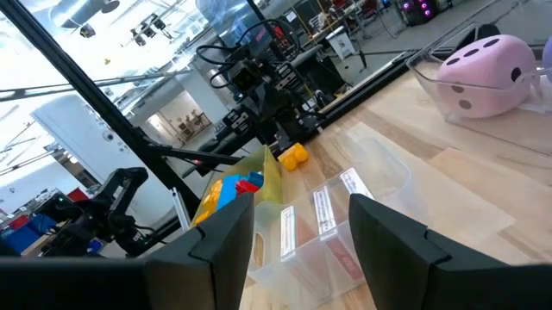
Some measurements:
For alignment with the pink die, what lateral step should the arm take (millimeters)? right 249
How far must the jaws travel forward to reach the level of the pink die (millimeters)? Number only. 259
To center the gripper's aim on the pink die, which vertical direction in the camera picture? up
